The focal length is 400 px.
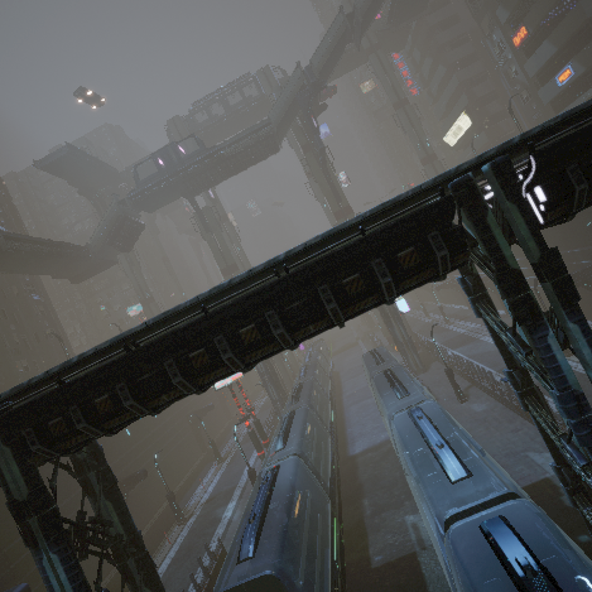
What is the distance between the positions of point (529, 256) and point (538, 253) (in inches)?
8.7

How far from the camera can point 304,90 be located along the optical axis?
4273 centimetres

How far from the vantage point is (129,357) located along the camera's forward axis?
9.38 metres

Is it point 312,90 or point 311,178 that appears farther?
point 311,178

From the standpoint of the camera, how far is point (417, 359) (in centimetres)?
3879

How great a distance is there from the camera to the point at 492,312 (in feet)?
38.7

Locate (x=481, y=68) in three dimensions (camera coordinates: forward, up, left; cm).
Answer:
(5647, 3154, -2566)

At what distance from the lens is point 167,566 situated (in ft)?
81.9

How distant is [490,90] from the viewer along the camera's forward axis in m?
56.4

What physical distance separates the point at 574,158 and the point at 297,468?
1620 centimetres

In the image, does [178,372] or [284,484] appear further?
[284,484]

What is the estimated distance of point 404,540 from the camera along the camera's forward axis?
63.0 feet

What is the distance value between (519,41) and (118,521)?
4936 centimetres

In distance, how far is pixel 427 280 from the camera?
9.71m

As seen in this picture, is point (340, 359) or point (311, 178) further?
point (340, 359)

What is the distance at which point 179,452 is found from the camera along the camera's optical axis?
4381cm

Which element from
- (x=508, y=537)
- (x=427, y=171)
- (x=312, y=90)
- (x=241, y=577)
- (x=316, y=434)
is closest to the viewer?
(x=508, y=537)

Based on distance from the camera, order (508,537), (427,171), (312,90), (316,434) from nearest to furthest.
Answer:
(508,537) < (316,434) < (312,90) < (427,171)

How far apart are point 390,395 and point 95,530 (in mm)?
15920

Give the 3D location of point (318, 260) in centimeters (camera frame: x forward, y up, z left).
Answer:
(899, 79, -50)

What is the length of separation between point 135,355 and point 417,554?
16.0 m

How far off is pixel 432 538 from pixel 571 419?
12346mm

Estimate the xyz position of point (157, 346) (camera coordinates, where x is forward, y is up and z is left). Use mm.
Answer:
(9323, -1169, 3239)
